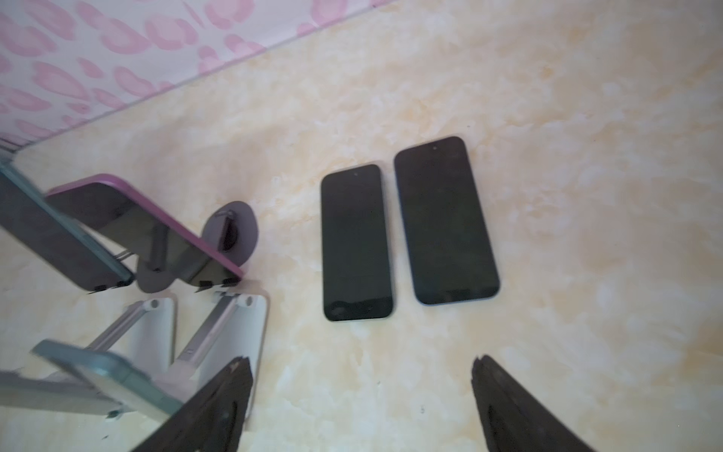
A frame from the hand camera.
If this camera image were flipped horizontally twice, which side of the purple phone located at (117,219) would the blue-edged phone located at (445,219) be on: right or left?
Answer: Right.
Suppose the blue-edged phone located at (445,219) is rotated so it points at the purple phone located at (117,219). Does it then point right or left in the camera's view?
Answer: Left.
